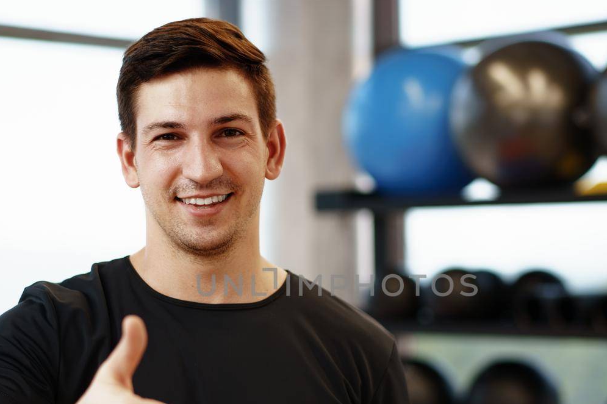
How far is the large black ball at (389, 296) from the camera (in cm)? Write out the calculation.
Edges: (366, 301), (420, 300)
Physical size ≈ 18.0 cm
Size in the image = √((420 − 366)² + (301 − 300)²) = 54 px
Focal length ≈ 960 px
Distance from the camera = focal length × physical size / size in the image = 960 × 18.0 / 54 = 320.0 cm
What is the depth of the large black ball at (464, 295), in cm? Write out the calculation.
Edges: (422, 295), (507, 295)
Physical size ≈ 27.2 cm
Size in the image = 507 − 422 = 85 px
Distance from the camera = focal length × physical size / size in the image = 960 × 27.2 / 85 = 307.2 cm
